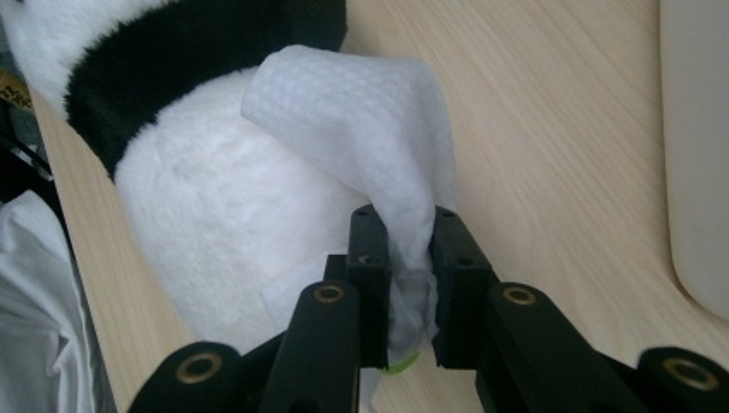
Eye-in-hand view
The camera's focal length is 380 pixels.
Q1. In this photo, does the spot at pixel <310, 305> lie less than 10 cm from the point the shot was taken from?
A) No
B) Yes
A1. B)

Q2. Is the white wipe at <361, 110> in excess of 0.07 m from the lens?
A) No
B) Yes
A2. B)

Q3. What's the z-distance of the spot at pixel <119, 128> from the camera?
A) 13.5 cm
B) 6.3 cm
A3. A)

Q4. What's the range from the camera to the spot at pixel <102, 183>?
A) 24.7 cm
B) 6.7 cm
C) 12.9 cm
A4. A)

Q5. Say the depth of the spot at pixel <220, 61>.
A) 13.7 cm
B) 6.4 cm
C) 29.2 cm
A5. A)

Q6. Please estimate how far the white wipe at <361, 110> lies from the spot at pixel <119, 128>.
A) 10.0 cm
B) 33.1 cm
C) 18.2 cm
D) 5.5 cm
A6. A)

